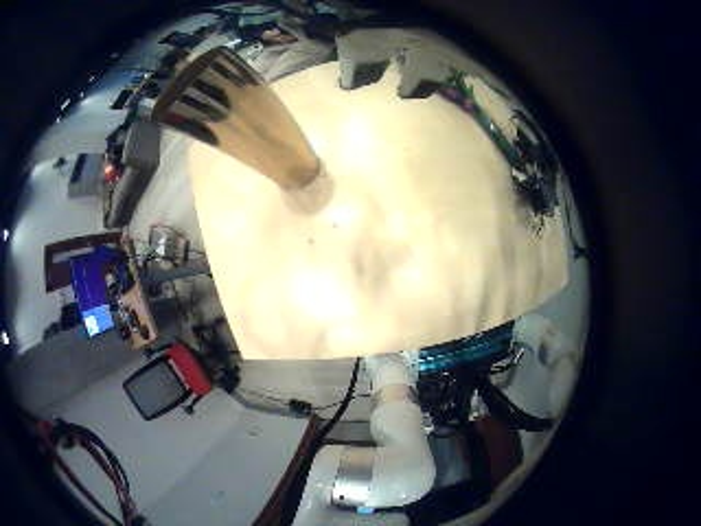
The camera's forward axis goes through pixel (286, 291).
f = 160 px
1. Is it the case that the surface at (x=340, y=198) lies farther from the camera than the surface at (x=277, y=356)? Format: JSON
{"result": false}
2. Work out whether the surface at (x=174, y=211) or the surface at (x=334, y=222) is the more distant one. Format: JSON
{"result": "surface at (x=174, y=211)"}
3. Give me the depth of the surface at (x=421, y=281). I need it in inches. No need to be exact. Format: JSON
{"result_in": 10}
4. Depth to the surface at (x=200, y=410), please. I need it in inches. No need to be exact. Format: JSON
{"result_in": 55}
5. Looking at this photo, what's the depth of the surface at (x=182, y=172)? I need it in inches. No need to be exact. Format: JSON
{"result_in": 53}
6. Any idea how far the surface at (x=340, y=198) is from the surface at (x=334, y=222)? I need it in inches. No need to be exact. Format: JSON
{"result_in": 2}
